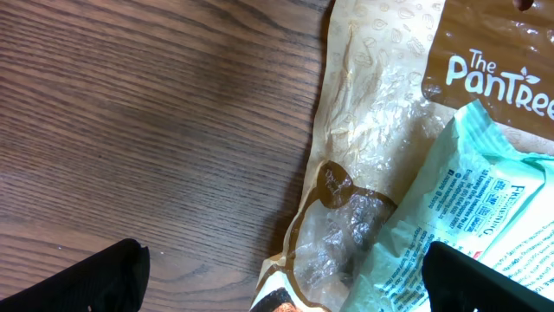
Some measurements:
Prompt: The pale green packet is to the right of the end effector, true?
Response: yep

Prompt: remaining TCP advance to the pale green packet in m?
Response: Along the gripper's pointing direction, the pale green packet lies ahead of the fingertips by 0.006 m.

